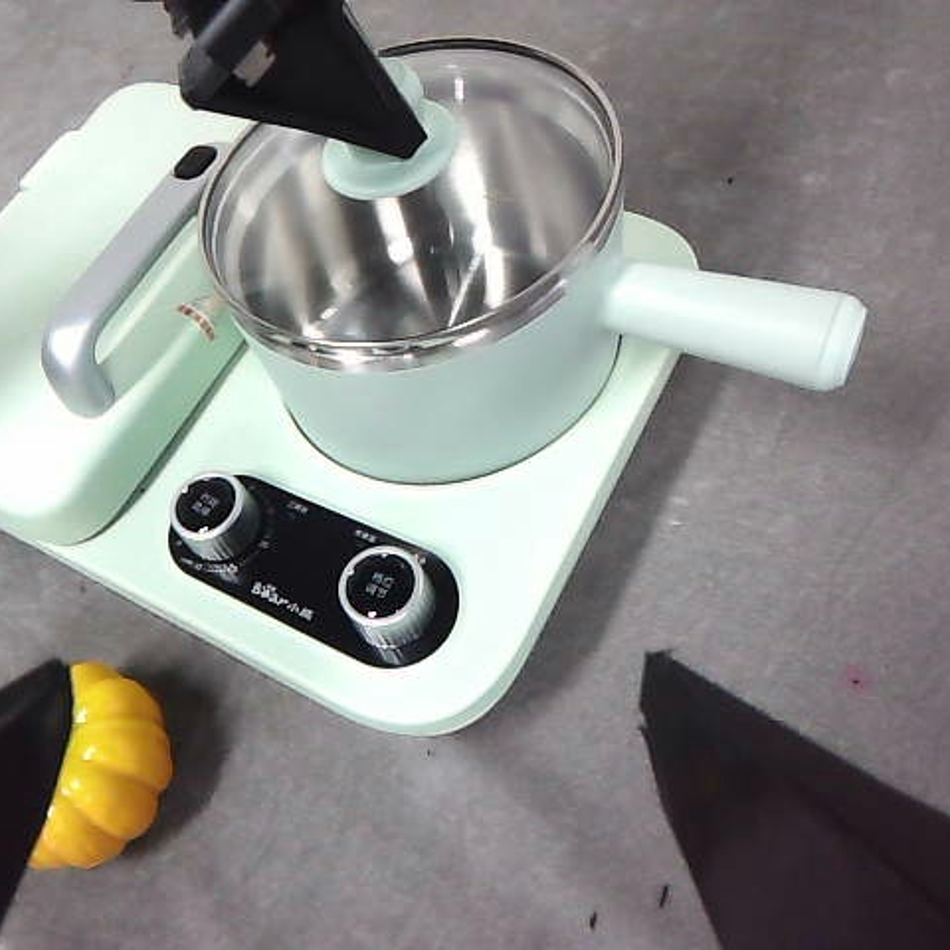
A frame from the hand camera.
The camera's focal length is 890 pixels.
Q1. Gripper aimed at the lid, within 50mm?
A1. No

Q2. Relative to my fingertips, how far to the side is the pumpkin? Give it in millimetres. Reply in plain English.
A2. Close to 99mm left.

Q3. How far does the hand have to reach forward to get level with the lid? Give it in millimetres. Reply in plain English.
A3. Estimated 247mm.

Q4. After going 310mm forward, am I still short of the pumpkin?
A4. No

